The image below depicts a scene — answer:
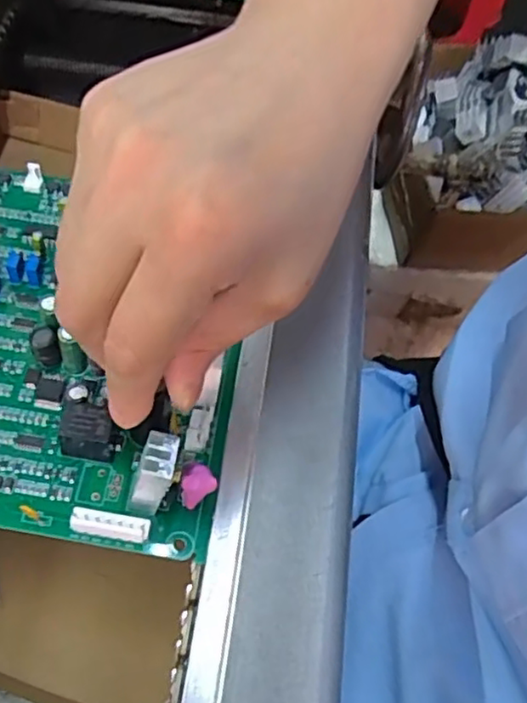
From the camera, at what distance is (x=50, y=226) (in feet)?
0.987

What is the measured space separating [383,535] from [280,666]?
0.153m

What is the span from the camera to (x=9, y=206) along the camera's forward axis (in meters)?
0.306

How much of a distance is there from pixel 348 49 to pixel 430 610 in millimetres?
228

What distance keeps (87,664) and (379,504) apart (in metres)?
0.172

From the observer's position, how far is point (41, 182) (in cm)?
31.5

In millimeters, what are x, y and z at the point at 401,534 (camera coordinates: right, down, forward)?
(69, 93, 322)

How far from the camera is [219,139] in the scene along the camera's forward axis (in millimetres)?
171

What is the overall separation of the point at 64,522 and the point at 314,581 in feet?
0.293

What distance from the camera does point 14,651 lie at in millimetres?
269

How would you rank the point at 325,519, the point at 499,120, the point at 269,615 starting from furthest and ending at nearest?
1. the point at 499,120
2. the point at 325,519
3. the point at 269,615

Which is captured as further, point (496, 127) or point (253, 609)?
point (496, 127)

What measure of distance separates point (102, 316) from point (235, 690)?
11.7 centimetres

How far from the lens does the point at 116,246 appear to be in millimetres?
174

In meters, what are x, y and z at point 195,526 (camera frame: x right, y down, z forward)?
(-0.024, 0.063, 0.220)

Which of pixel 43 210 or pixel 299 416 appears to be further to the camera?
pixel 43 210

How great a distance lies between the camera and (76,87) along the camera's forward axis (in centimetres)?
52.7

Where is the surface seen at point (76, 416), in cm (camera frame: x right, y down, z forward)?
(-6.7, 2.4, 22.5)

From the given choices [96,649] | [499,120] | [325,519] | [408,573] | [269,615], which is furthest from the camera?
[499,120]

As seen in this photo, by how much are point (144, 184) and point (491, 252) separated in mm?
547

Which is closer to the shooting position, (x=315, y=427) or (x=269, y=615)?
(x=269, y=615)

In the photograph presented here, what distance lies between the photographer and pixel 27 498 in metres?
0.218

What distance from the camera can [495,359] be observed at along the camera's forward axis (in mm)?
328
